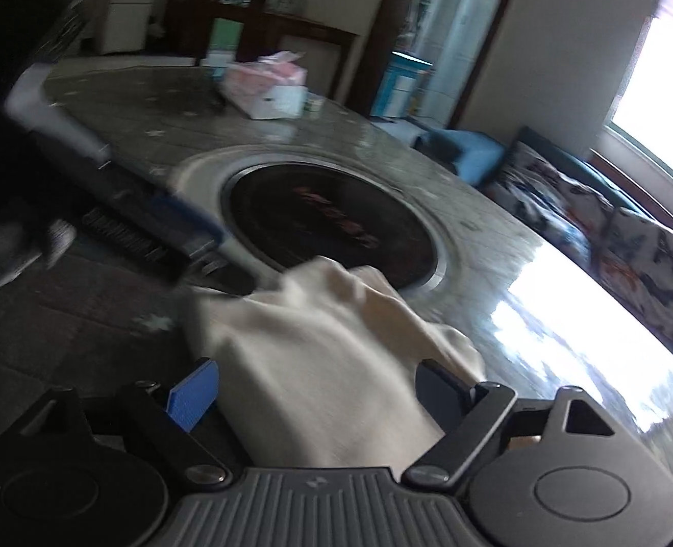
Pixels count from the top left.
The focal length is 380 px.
<question>For this image, determine the depth of pixel [263, 258]. Answer in m. Round it. Tell me briefly.</question>
<answer>Looks like 0.3 m.</answer>
<question>For this image, determine the depth of pixel [146, 12]. Answer in m. Round it. Tell me briefly.</question>
<answer>Looks like 2.9 m.</answer>
<question>For this image, determine the depth of pixel [151, 35]. Answer in m. Round it. Tell me briefly.</question>
<answer>Looks like 3.2 m.</answer>
<question>For this image, determine the depth of pixel [627, 192]. Answer in m. Round it. Tell me briefly.</question>
<answer>Looks like 1.8 m.</answer>
<question>For this image, determine the depth of pixel [88, 261]. Answer in m. Round it. Tell me briefly.</question>
<answer>Looks like 0.2 m.</answer>
